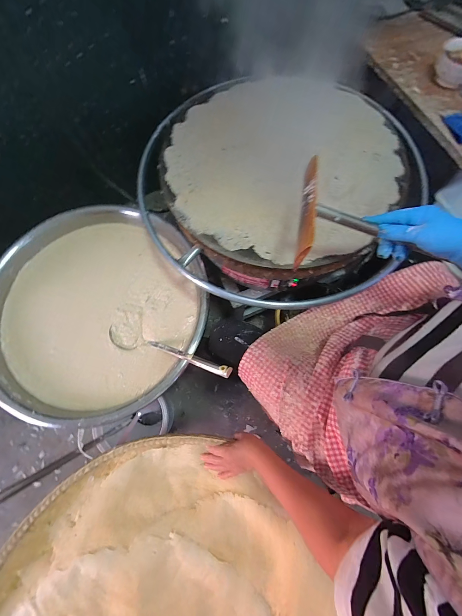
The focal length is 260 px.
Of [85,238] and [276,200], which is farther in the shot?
[85,238]

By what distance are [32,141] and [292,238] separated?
3.250 ft

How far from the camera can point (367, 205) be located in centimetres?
57.1

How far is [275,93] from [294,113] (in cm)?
7.2

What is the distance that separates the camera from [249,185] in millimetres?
602

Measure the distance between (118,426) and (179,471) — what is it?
1.157 feet

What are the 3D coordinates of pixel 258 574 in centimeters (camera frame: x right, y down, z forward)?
(5.5, 54.2, 52.3)

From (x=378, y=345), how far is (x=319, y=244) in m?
0.253

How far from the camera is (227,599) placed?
507 millimetres

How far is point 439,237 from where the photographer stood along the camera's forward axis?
36.8 cm

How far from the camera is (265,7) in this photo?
1096 millimetres

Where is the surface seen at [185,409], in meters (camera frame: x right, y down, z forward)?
(-0.171, 0.386, 0.976)

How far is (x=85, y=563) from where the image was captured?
1.656 ft

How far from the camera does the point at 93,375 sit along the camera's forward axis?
2.214ft

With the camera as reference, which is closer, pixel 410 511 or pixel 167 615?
pixel 410 511

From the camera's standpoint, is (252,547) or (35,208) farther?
(35,208)

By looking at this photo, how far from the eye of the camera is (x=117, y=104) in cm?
92.4

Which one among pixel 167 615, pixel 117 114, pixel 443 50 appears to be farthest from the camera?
pixel 117 114

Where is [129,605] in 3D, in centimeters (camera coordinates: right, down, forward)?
(-19.2, 56.5, 48.7)

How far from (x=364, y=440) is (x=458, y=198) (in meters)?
0.907

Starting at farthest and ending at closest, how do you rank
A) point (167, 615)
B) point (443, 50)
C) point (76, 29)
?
point (76, 29)
point (443, 50)
point (167, 615)

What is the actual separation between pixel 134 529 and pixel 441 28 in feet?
4.974

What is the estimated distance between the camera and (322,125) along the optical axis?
2.291ft
